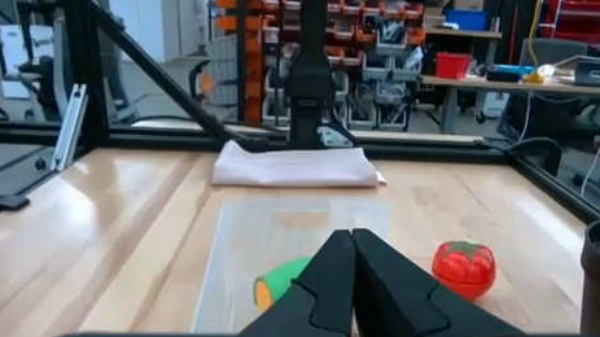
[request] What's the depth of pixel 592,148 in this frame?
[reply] 254.9 centimetres
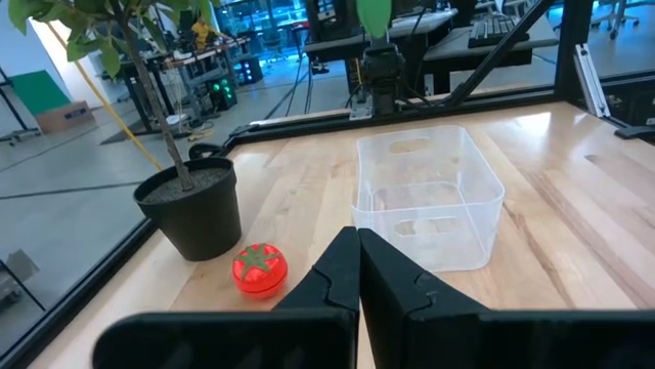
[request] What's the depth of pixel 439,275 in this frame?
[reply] 32.4 centimetres
